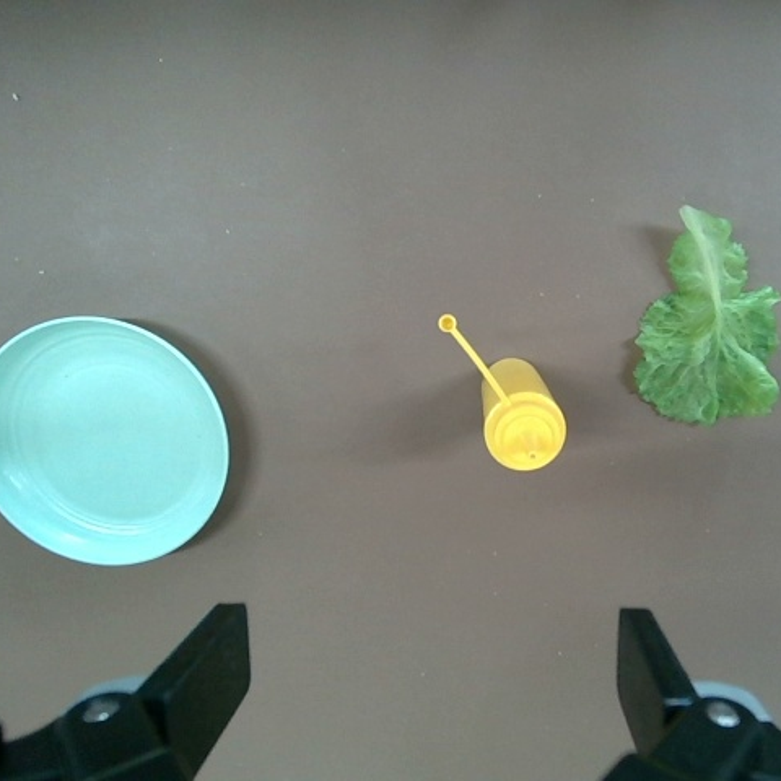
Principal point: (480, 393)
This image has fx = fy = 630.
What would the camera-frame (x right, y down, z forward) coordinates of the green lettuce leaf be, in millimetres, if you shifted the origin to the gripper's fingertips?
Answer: (182, -99, 313)
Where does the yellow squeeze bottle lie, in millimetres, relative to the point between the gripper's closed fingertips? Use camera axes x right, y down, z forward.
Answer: (36, -41, 191)
